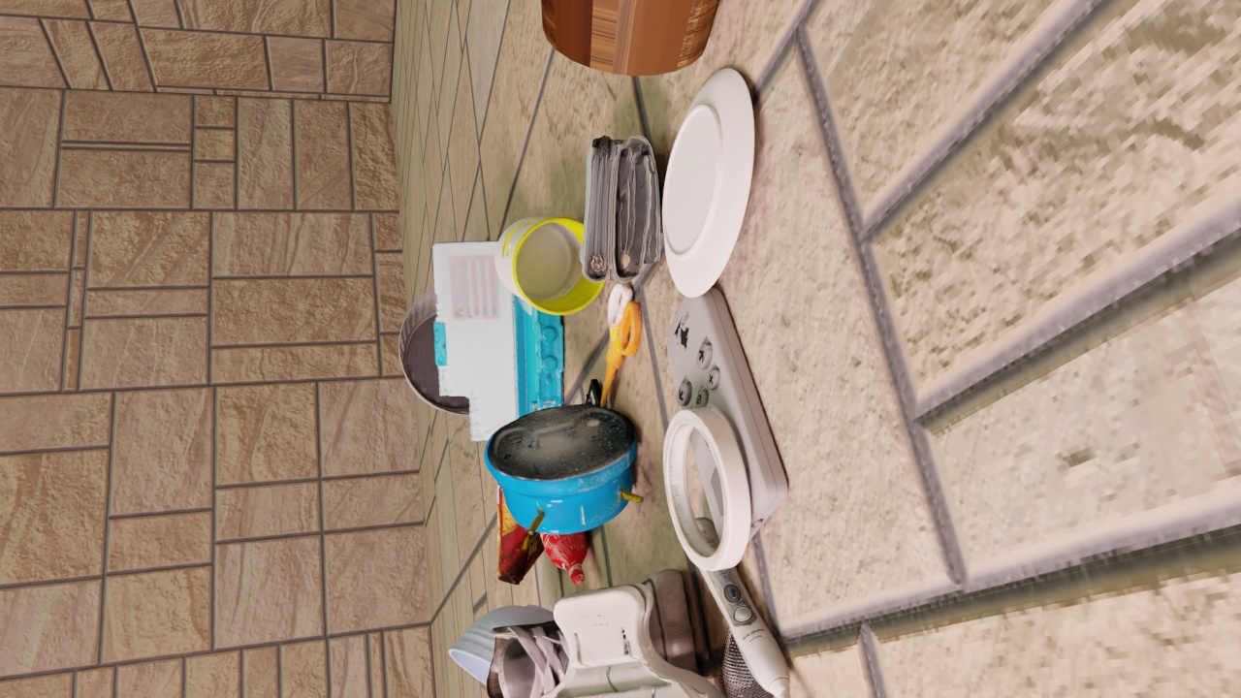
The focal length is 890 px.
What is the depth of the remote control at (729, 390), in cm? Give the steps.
Edge pixels: (686, 298), (755, 533)
Physical size parallel to the image plane ≈ 14.6 cm
Apparent size = √((755 − 686)² + (533 − 298)²) = 245 px
Distance = focal length × physical size / apparent size = 890 × 14.6 / 245 = 53.0 cm
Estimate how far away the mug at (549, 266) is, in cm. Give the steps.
Edge pixels: (502, 282), (602, 283)
Physical size parallel to the image plane ≈ 8.9 cm
Apparent size = √((602 − 502)² + (283 − 282)²) = 100 px
Distance = focal length × physical size / apparent size = 890 × 8.9 / 100 = 79.2 cm
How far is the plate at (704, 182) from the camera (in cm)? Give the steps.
Edge pixels: (727, 67), (688, 297)
Physical size parallel to the image plane ≈ 13.9 cm
Apparent size = √((727 − 688)² + (297 − 67)²) = 233 px
Distance = focal length × physical size / apparent size = 890 × 13.9 / 233 = 53.1 cm
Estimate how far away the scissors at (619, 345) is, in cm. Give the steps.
Edge pixels: (617, 284), (608, 407)
Physical size parallel to the image plane ≈ 10.2 cm
Apparent size = √((617 − 608)² + (407 − 284)²) = 123 px
Distance = focal length × physical size / apparent size = 890 × 10.2 / 123 = 73.8 cm
